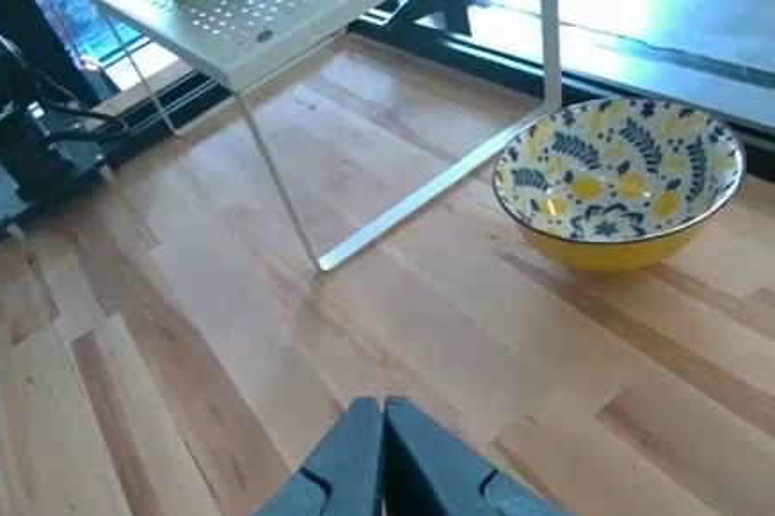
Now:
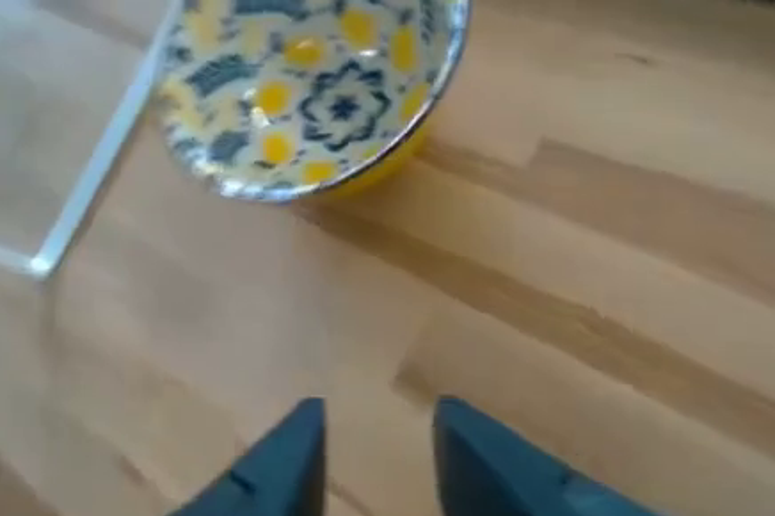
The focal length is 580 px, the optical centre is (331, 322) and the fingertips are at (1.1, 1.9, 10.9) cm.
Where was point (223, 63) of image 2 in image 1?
[531, 173]
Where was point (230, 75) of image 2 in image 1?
[532, 182]
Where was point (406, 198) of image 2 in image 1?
[636, 296]
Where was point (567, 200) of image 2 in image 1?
out of view
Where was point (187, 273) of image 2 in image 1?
[442, 300]
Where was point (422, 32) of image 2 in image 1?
[686, 195]
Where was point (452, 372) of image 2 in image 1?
[654, 418]
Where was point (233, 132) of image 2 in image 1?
[525, 213]
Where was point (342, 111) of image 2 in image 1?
[604, 230]
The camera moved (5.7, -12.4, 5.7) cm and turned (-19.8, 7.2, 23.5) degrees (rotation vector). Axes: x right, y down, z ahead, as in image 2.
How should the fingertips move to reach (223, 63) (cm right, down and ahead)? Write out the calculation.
In image 1: (531, 173)
Lens distortion: small
Without the rotation = (531, 173) rotated by (19.8, -7.2, -23.5) degrees = (352, -127)
Disparity in y = -127 - 63 = -190 px
Pixels from centre = -127 - 322 = -449 px
Depth = (focal length × move down - pixels from centre × move ahead) / disparity = (580 × (-12.4) - (-449) × 5.7) / (-190) = (-7192 - (-2559.3)) / (-190) = -4632.7 / (-190) = 24.4 cm
Right of the camera = (x - centre x) × depth / focal length = (223 - 331) × 24.4 / 580 = -4.5 cm
Down from the camera = (y - centre y) × depth / focal length = (63 - 322) × 24.4 / 580 = -10.9 cm
Offset = (right, down, depth) - fingertips = (-4.5, -10.9, 24.4) - (1.1, 1.9, 10.9) = (-5.6, -12.8, 13.5) cm
Between the fingers? no
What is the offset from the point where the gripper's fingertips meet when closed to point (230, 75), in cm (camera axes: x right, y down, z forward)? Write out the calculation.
In image 1: (532, 182)
Lens distortion: small
Without the rotation = (532, 182) rotated by (19.8, -7.2, -23.5) degrees = (356, -115)
Disparity in y = -115 - 75 = -190 px
Pixels from centre = -115 - 322 = -437 px
Depth = (focal length × move down - pixels from centre × move ahead) / disparity = (580 × (-12.4) - (-437) × 5.7) / (-190) = (-7192 - (-2490.9)) / (-190) = -4701.1 / (-190) = 24.7 cm
Right of the camera = (x - centre x) × depth / focal length = (230 - 331) × 24.7 / 580 = -4.3 cm
Down from the camera = (y - centre y) × depth / focal length = (75 - 322) × 24.7 / 580 = -10.5 cm
Offset = (right, down, depth) - fingertips = (-4.3, -10.5, 24.7) - (1.1, 1.9, 10.9) = (-5.4, -12.4, 13.8) cm
Between the fingers? no
